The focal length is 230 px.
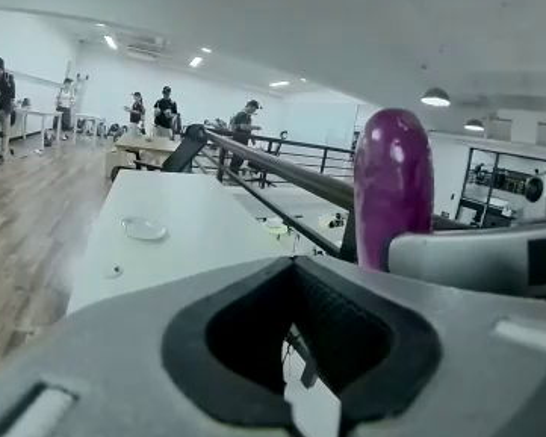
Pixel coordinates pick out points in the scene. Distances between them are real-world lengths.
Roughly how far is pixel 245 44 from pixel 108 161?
2.88 meters

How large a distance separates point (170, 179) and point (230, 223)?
25.05 inches

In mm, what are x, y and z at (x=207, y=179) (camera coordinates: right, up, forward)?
(-433, 247, 1483)

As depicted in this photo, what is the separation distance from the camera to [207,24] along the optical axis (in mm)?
2370

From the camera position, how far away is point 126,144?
214.8 cm

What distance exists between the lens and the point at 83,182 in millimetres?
2859

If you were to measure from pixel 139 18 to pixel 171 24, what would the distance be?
0.43 metres

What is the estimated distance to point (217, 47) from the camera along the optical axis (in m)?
2.60

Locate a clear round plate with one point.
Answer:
[144, 229]

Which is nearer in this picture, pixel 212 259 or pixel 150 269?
pixel 150 269

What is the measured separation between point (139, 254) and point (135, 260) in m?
0.03

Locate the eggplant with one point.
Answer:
(393, 182)

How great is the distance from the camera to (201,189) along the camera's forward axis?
126.1 cm

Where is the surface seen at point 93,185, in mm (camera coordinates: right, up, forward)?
(-2583, 323, 2863)

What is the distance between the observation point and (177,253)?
680 millimetres

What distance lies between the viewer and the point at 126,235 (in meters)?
0.69

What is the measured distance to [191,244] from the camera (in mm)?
740
